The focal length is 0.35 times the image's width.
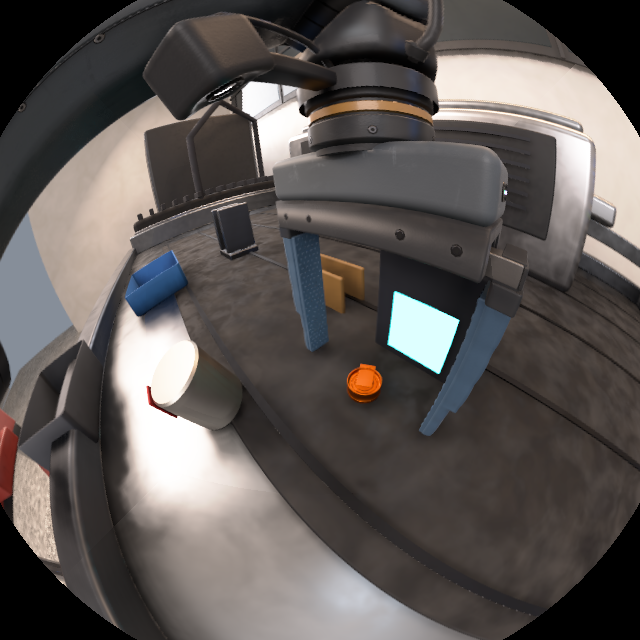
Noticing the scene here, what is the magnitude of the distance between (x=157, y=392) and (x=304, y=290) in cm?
15.0

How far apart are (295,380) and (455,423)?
14.9cm

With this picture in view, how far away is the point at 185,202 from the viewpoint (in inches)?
44.39

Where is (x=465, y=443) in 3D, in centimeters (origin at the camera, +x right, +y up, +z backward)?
(11.4, -9.7, -12.9)

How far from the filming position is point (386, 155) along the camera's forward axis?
0.064 metres

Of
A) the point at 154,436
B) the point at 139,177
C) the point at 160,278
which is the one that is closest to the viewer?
the point at 154,436

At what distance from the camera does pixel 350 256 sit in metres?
0.440

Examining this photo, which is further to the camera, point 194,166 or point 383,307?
point 194,166

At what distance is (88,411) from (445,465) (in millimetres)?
361

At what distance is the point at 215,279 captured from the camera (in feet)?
1.387

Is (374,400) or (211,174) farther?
(211,174)

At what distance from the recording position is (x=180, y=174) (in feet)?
4.150

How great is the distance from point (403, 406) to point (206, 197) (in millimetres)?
1597

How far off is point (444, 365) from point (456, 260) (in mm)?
136

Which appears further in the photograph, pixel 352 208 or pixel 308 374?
pixel 308 374

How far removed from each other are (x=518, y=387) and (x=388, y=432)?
0.146m

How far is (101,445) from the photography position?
0.138 meters

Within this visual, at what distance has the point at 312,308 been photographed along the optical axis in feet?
0.664

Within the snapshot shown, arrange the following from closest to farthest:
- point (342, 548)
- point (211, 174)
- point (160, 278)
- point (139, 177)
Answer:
point (342, 548), point (160, 278), point (211, 174), point (139, 177)

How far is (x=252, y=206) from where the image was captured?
4.576ft

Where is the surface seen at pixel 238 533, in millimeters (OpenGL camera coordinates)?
(-58, -153, -99)

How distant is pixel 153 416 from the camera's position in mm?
180

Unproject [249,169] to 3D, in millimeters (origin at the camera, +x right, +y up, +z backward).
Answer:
(-639, 1364, -1624)
